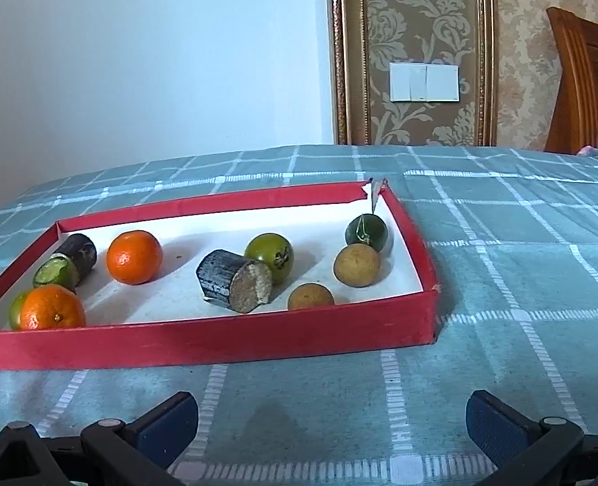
farther from camera (the surface at column 475, row 452 vs the surface at column 455, row 315)	The surface at column 455, row 315
Distance (the surface at column 455, row 315, the surface at column 30, row 202)	65.0 cm
further back: the surface at column 30, row 202 or the surface at column 271, row 265	The surface at column 30, row 202
distance camera to the surface at column 463, row 294	26.0 cm
distance between the surface at column 271, row 265 and the surface at column 475, row 452	17.0 cm
